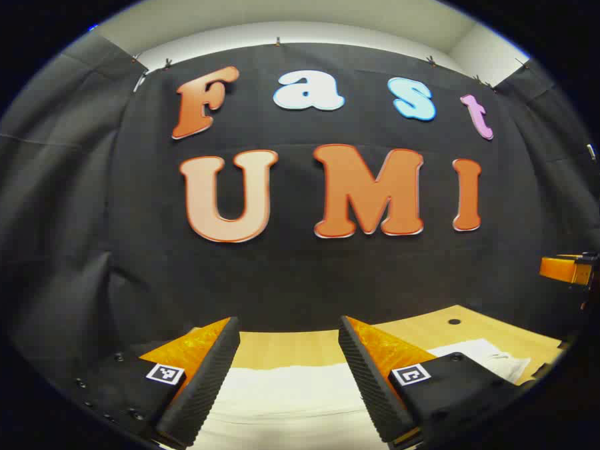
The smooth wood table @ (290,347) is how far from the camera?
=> About 55.5 cm.
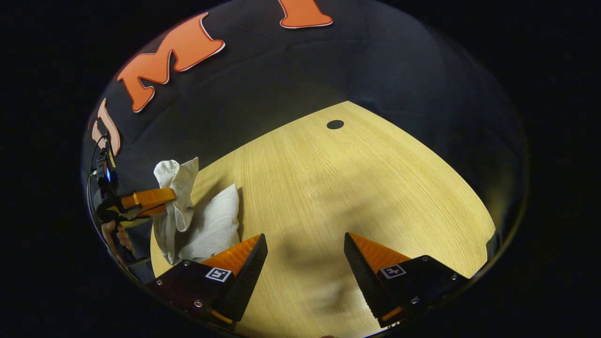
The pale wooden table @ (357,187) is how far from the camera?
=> About 27.6 cm.
